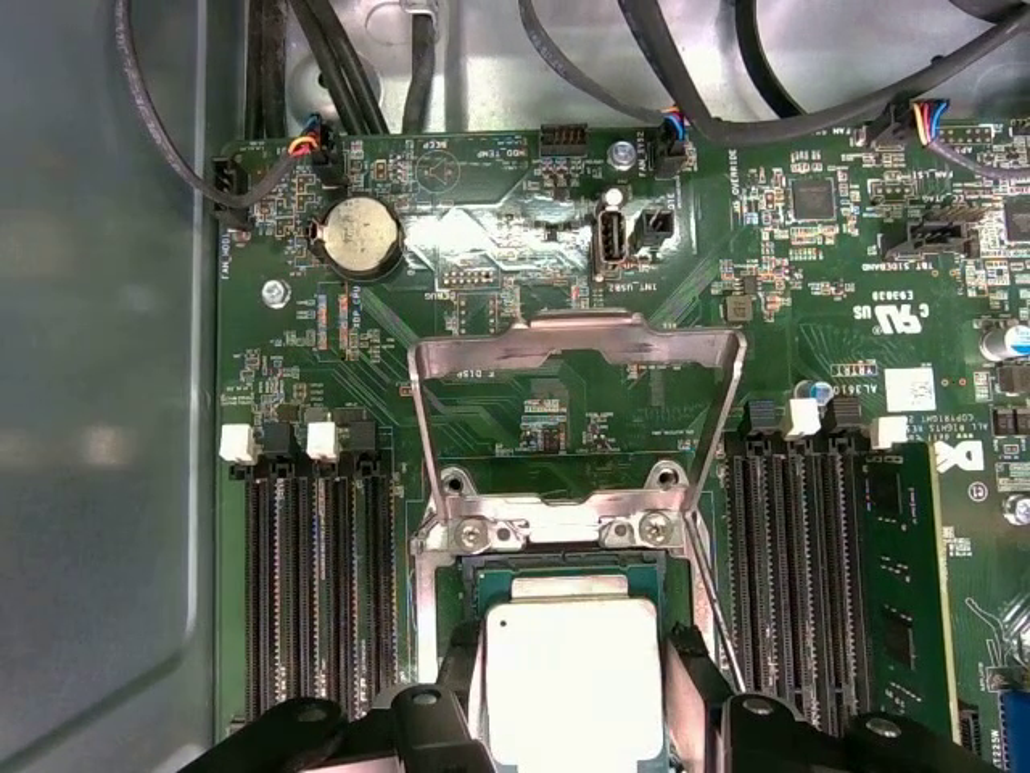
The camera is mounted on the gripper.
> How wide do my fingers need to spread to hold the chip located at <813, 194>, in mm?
11 millimeters
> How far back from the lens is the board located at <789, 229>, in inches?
6.8 inches
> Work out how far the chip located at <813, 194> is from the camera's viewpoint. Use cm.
17.3 centimeters
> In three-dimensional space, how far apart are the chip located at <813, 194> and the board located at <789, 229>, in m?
0.012 meters
